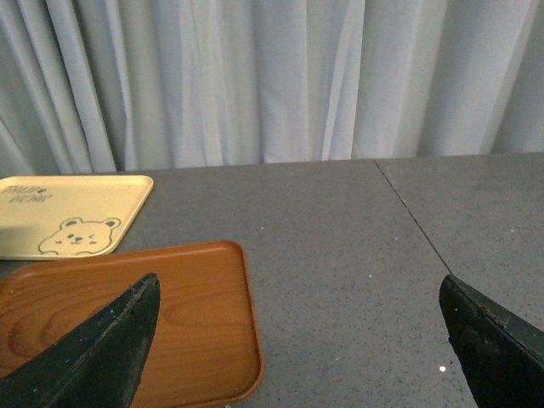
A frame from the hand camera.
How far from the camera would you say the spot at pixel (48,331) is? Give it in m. 0.366 m
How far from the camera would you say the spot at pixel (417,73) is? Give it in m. 0.627 m
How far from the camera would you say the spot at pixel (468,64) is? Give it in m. 0.612 m
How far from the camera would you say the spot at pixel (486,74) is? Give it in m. 0.615 m
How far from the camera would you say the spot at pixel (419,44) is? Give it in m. 0.590 m
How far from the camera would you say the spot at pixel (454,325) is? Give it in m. 0.092 m
